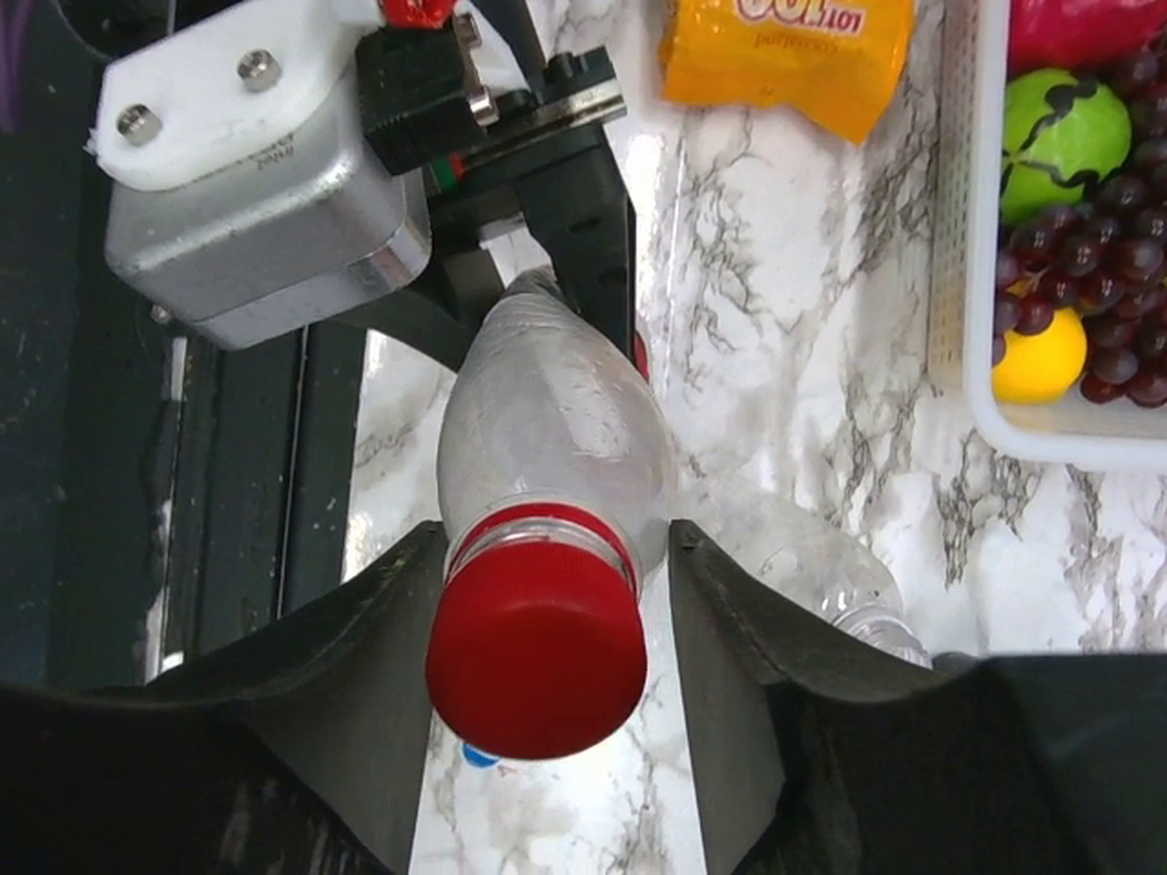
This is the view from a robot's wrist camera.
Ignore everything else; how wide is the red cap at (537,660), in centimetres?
3.0 centimetres
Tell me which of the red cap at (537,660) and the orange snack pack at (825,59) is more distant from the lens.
the orange snack pack
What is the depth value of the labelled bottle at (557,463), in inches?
5.6 inches
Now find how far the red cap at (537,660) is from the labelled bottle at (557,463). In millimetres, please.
50 millimetres
